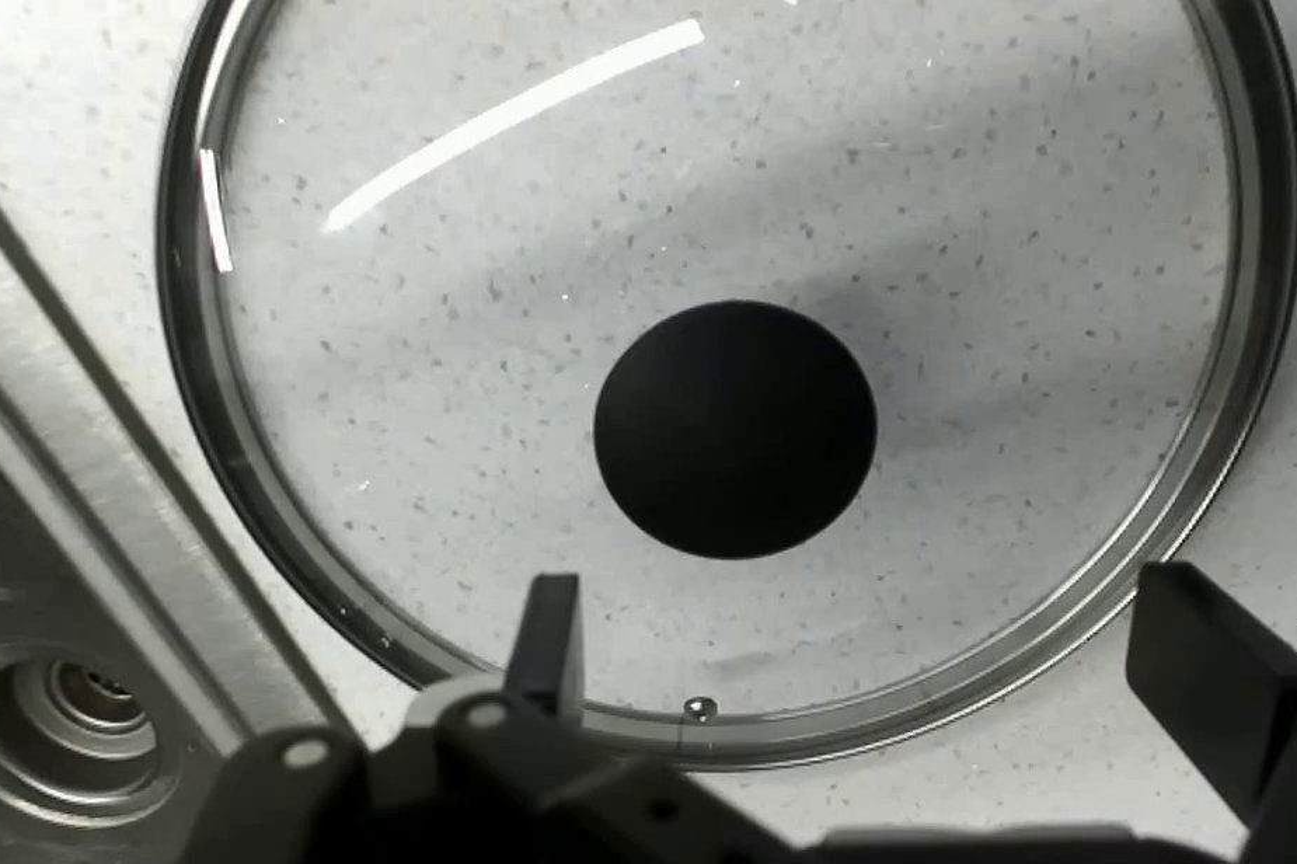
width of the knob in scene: 6 centimetres
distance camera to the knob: 21 centimetres
